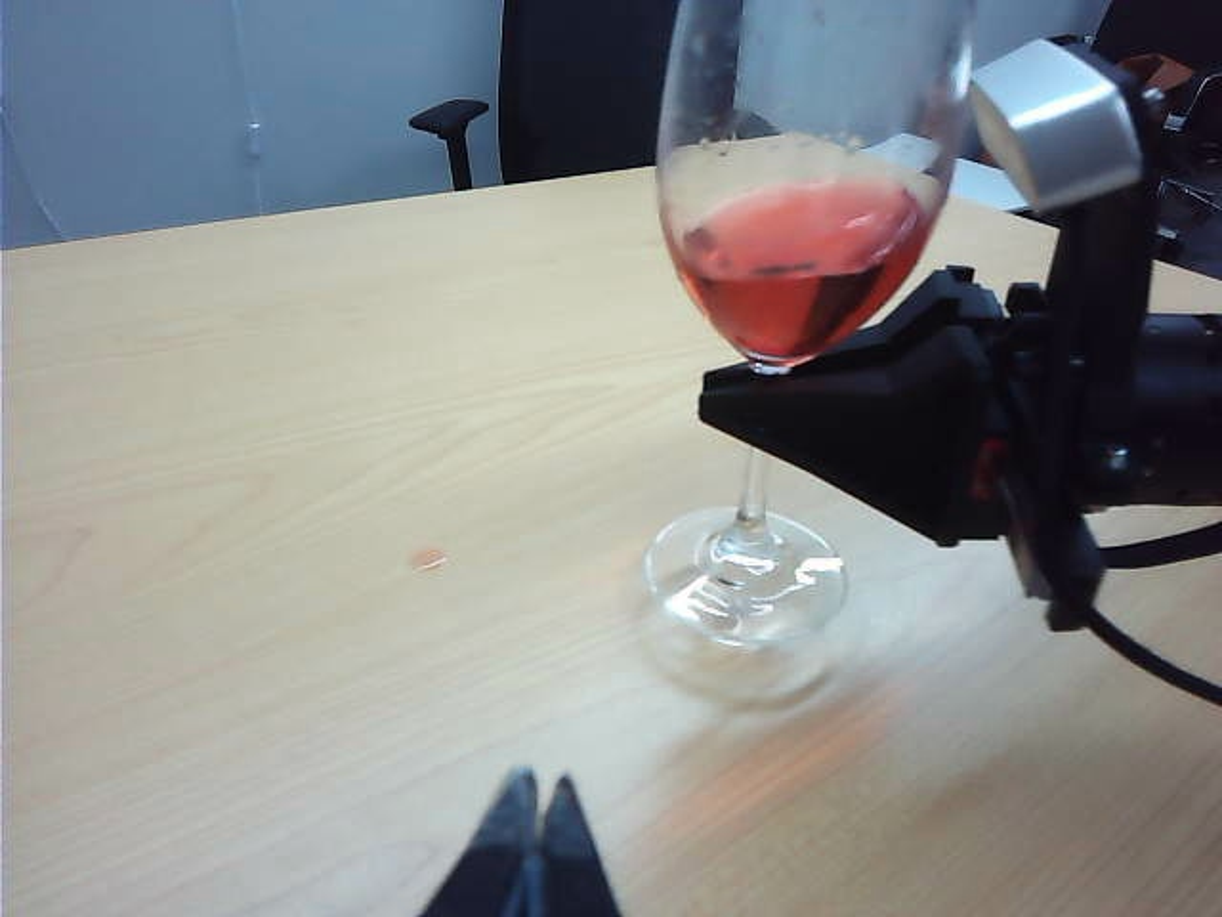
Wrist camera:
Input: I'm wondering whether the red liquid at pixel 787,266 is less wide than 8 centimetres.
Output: Yes.
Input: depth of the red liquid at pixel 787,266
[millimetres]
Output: It's about 219 millimetres away.
